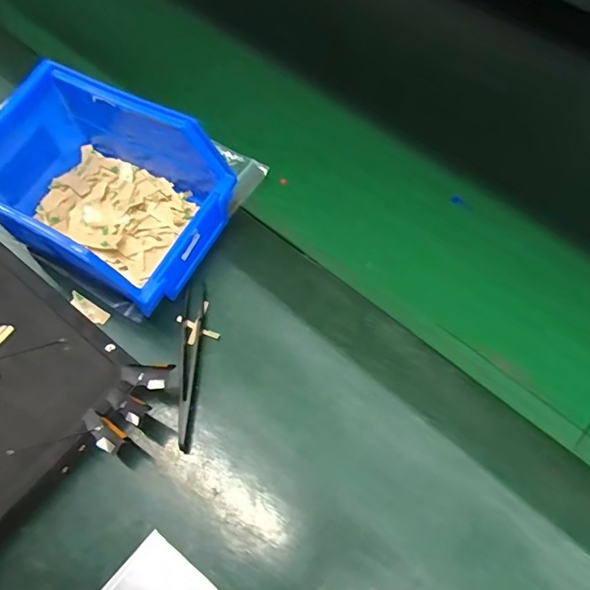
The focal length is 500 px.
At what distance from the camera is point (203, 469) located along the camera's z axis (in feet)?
0.908

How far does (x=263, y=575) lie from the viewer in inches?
9.85

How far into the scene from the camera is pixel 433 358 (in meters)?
0.318

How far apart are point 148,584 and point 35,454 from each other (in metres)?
0.095

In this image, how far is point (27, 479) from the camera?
25.5 centimetres

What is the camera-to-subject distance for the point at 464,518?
0.851ft

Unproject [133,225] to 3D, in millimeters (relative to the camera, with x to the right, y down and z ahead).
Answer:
(-110, -46, 340)

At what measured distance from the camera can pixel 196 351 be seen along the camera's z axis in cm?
31.2

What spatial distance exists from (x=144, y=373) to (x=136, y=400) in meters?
0.016

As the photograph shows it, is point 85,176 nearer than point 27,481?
No

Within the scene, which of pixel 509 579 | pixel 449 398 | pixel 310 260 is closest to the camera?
pixel 509 579

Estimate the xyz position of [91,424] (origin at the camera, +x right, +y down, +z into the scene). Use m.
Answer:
(-0.114, 0.072, 0.269)

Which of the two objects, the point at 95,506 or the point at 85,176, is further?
the point at 85,176

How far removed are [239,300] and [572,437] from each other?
21.5 centimetres

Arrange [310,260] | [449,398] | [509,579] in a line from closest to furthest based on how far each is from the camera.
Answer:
[509,579], [449,398], [310,260]

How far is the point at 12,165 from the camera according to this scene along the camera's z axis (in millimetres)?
338

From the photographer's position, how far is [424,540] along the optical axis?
0.254m

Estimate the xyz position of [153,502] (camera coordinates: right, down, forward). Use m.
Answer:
(-0.080, 0.117, 0.269)

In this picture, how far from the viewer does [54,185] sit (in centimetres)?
36.5

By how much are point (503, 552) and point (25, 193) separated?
37.5 centimetres

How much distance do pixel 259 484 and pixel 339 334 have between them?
0.104m

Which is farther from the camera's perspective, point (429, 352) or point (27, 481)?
point (429, 352)

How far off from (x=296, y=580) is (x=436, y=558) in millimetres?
73
